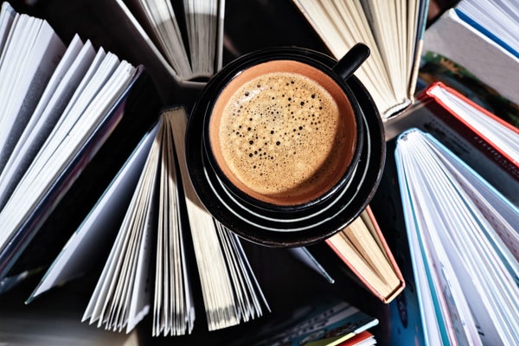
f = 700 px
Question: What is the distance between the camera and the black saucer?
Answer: Approximately 18.2 inches.

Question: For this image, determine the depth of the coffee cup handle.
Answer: Approximately 17.5 inches.

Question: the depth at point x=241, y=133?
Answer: Approximately 18.9 inches.

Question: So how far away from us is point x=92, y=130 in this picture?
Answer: Approximately 19.1 inches.

